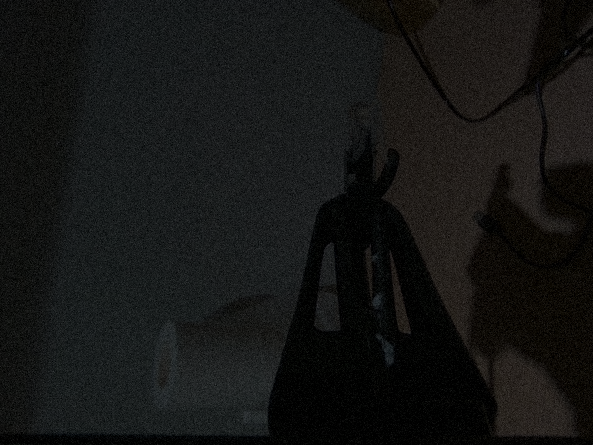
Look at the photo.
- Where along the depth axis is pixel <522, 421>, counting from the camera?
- In camera coordinates, pixel <522, 421> has a depth of 36.3cm.
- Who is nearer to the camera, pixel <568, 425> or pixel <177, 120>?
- Measured from the camera, the closer of pixel <568, 425> and pixel <177, 120> is pixel <568, 425>.
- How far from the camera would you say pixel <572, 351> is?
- Pixel <572, 351> has a depth from the camera of 33.7cm.
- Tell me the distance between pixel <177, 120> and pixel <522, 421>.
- The real-world distance between pixel <177, 120> and pixel <522, 421> is approximately 45.6cm.
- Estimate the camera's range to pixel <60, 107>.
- Pixel <60, 107> sits 37.2cm from the camera.
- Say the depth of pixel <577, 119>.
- Pixel <577, 119> has a depth from the camera of 36.1cm.
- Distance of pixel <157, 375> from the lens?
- The camera is separated from pixel <157, 375> by 35.7cm.
